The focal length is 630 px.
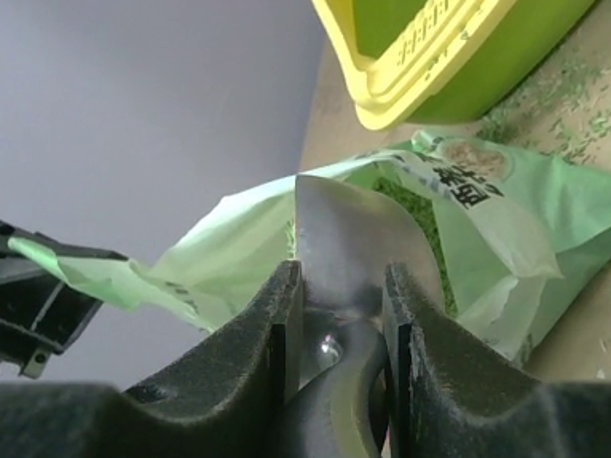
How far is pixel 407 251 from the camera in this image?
6.48 inches

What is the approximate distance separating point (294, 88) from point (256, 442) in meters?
0.91

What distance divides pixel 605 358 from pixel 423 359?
287 millimetres

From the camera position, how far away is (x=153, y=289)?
1.034 feet

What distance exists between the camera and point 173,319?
0.86 metres

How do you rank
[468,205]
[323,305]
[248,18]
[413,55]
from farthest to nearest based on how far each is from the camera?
[248,18] > [413,55] > [468,205] > [323,305]

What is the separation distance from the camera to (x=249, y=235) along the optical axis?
0.919 feet

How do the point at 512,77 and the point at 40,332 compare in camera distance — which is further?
the point at 512,77

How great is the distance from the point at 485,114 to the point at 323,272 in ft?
1.24

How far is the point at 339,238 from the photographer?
0.16 meters

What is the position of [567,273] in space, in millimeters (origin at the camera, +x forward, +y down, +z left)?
(332, 24, -142)

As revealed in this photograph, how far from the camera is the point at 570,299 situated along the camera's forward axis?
13.42 inches

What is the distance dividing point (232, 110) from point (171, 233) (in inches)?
7.81

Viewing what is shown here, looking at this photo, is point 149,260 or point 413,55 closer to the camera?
point 413,55

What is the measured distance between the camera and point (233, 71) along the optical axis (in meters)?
0.92

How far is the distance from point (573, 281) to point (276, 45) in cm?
71.1

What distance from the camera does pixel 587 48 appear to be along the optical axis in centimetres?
39.4

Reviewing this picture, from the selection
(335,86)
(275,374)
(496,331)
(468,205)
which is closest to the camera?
(275,374)

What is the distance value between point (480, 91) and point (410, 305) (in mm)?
359

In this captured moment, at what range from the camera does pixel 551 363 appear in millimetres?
367

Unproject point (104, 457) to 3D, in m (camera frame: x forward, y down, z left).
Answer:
(0.040, 0.014, 0.012)

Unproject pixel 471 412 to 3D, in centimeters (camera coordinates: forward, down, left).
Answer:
(6.2, 1.8, -1.7)

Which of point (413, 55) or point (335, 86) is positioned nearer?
point (413, 55)
